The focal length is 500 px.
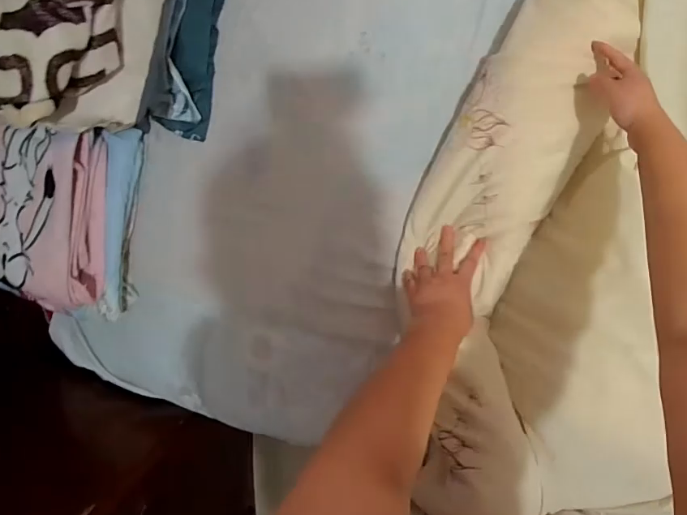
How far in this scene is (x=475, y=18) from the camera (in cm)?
65.7

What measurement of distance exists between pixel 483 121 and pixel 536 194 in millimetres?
121

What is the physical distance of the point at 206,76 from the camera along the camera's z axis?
2.564 ft

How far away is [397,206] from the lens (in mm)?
731

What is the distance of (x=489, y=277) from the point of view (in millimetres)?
658

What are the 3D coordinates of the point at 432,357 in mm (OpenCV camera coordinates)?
(87, 101, 495)

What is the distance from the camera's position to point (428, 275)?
2.155ft

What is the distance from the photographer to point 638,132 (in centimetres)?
41.0

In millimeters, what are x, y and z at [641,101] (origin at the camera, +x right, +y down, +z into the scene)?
(295, -161, 420)

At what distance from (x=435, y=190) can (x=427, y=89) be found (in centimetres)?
15.3

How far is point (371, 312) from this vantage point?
77.7cm

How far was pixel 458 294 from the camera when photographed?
0.621 m

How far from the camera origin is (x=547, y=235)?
64.4 cm

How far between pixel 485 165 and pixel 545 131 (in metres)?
0.090

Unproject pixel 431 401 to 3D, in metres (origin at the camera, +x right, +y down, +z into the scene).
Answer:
(0.077, 0.137, 0.458)
